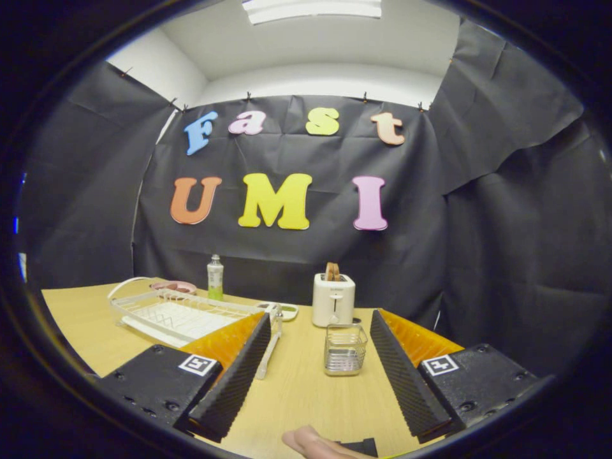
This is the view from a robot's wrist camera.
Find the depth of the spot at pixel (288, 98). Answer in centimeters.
I'd estimate 107.2 centimeters.
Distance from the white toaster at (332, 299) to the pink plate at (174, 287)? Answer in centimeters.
Straight line: 69.9 centimeters.
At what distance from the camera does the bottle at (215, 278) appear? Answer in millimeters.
Depth: 669 millimeters.
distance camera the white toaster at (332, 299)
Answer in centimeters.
The camera is 55.2 centimeters from the white toaster at (332, 299).
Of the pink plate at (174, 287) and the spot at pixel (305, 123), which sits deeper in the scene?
The spot at pixel (305, 123) is further.
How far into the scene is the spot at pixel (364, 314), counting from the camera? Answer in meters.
The camera is 0.696 meters from the spot at pixel (364, 314).
